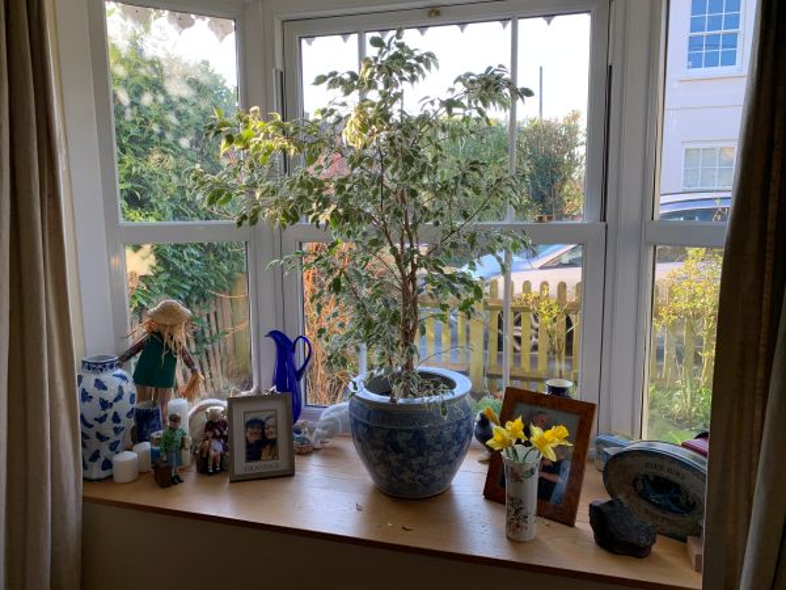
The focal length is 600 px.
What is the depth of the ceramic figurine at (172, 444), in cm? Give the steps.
Edge pixels: (179, 415), (172, 482)
Physical size ~ 18.4 cm
Size in pixels = sqrt((179 - 172)**2 + (482 - 415)**2) = 67 px
Distance from the camera = focal length * physical size / size in pixels = 600 * 18.4 / 67 = 164.8 cm
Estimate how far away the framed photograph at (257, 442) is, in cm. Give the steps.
Edge pixels: (261, 394), (261, 479)
Physical size ~ 23.5 cm
Size in pixels = 479 - 394 = 85 px
Distance from the camera = focal length * physical size / size in pixels = 600 * 23.5 / 85 = 165.9 cm
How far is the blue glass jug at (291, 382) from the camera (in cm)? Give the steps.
Edge pixels: (281, 330), (294, 423)
Physical size ~ 28.6 cm
Size in pixels = sqrt((294 - 281)**2 + (423 - 330)**2) = 94 px
Distance from the camera = focal length * physical size / size in pixels = 600 * 28.6 / 94 = 182.6 cm
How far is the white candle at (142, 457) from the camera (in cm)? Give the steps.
Edge pixels: (141, 442), (142, 473)
Physical size ~ 8.6 cm
Size in pixels = sqrt((142 - 141)**2 + (473 - 442)**2) = 31 px
Distance from the camera = focal length * physical size / size in pixels = 600 * 8.6 / 31 = 166.5 cm
